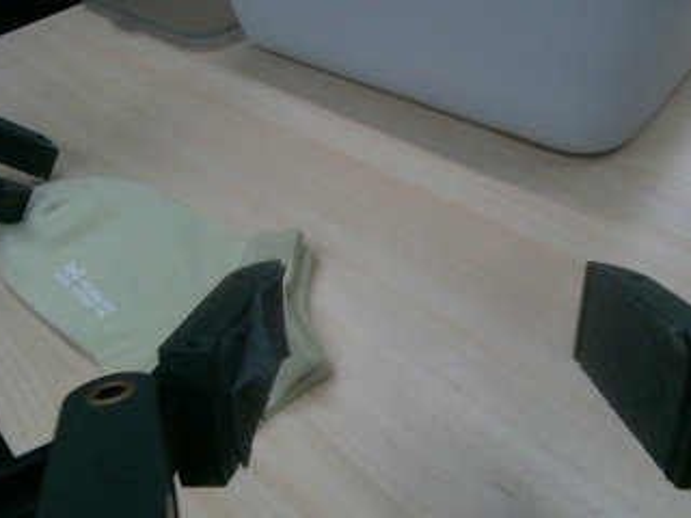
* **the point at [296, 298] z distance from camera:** 0.200 metres.
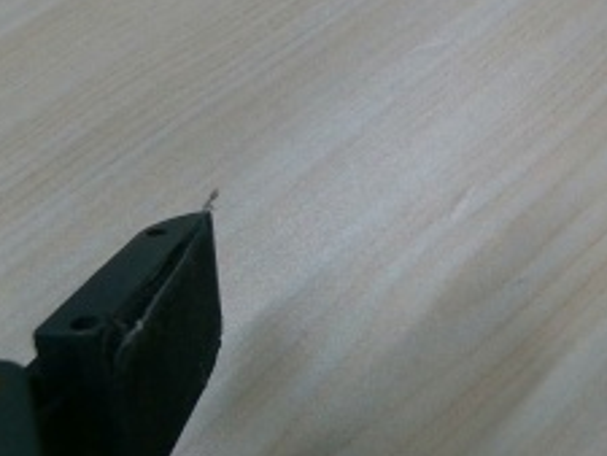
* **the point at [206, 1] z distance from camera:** 0.157 metres.
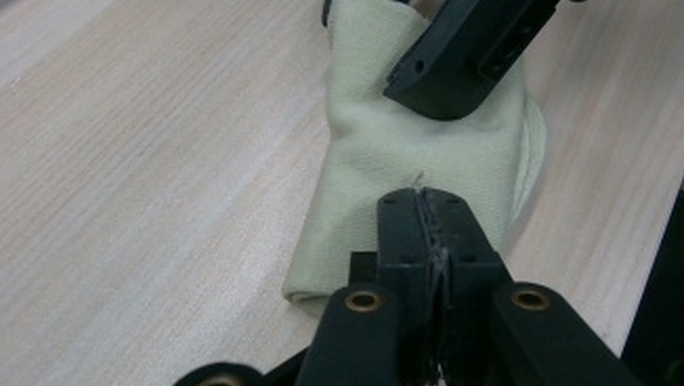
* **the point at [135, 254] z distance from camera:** 0.126 metres.
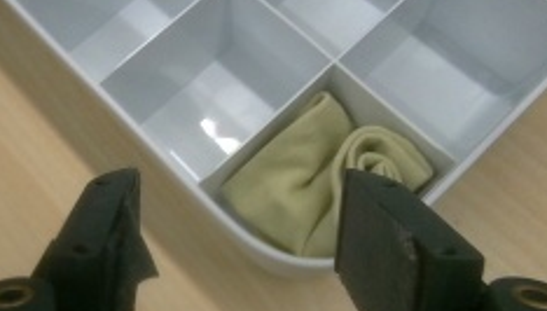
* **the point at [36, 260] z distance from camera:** 0.234 metres.
